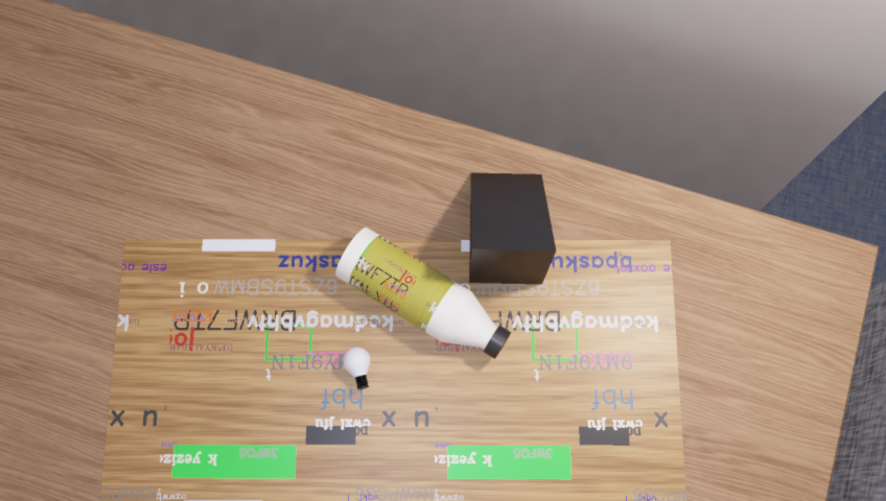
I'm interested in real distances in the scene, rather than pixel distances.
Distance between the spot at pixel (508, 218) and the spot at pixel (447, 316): 11cm
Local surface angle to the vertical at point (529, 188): 43 deg
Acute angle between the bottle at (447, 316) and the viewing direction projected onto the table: 57 deg
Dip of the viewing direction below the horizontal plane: 75 deg
